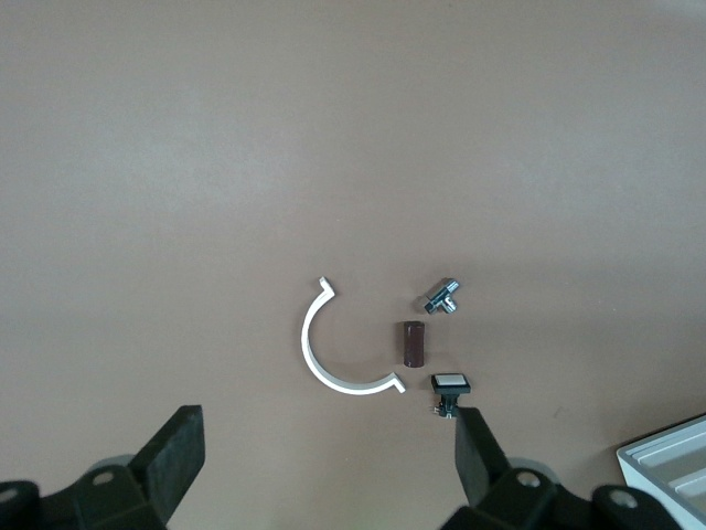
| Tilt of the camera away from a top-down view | 8° |
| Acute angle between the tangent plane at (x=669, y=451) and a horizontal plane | 11° |
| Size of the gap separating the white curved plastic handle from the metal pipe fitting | 4 in |
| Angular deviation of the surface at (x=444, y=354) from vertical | 90° |
